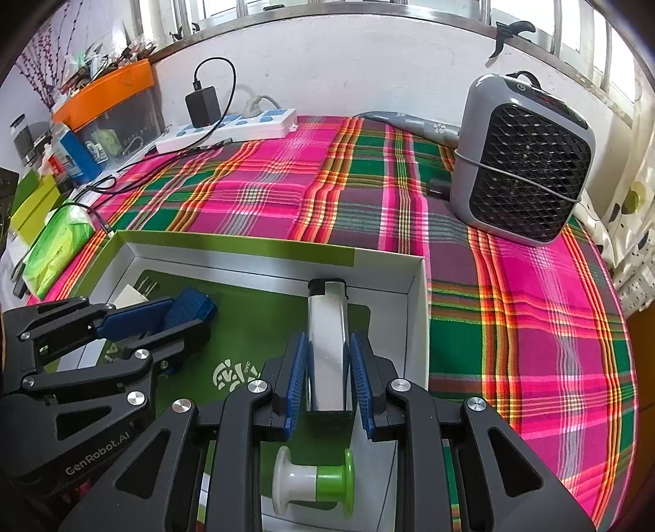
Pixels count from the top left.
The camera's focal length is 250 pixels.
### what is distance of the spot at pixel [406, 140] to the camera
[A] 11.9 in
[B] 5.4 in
A

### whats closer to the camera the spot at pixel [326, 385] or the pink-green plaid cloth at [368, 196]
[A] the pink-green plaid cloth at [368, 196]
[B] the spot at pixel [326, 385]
B

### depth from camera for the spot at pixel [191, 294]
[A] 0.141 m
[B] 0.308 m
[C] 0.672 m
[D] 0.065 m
A

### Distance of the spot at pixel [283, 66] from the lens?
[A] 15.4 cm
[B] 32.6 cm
B

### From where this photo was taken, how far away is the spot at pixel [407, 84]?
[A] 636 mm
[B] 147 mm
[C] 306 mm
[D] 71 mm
C

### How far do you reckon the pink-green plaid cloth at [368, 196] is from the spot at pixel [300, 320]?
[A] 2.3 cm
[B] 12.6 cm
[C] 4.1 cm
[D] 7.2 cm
B

